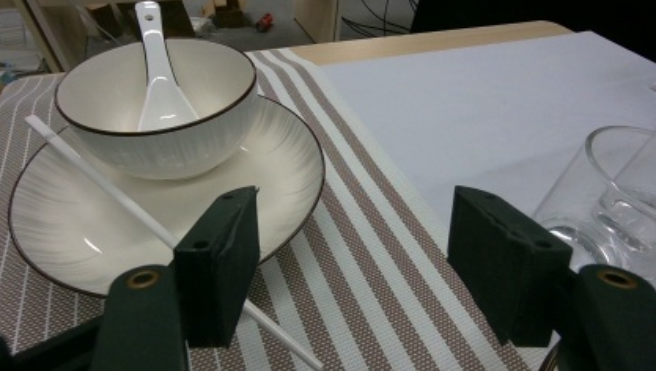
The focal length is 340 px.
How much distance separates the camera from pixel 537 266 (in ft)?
0.223

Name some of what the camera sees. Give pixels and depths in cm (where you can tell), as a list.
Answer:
- striped mat [372, 272]: 21.0 cm
- bowl [186, 143]: 18.3 cm
- glass [615, 186]
- spoon [159, 84]: 23.4 cm
- plate [277, 168]: 25.6 cm

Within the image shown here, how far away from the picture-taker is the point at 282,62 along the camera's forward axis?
15.63 inches

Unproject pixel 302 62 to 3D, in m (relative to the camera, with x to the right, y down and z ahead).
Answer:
(-0.029, -0.140, 0.388)

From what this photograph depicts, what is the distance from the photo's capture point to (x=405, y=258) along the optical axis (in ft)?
0.718

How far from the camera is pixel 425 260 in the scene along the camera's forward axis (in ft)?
0.718

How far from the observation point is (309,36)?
2007mm

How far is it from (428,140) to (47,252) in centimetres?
28.0

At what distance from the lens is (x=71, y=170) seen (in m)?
0.225

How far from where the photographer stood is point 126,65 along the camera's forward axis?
231 mm

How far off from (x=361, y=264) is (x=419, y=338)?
0.053 m

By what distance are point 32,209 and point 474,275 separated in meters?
0.230

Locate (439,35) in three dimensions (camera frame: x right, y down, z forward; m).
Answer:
(0.171, -0.230, 0.521)

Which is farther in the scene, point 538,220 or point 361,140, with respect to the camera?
point 361,140

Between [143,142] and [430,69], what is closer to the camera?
[143,142]

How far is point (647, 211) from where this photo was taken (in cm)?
15.2

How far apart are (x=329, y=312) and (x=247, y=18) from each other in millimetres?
2282

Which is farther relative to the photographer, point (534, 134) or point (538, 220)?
point (534, 134)
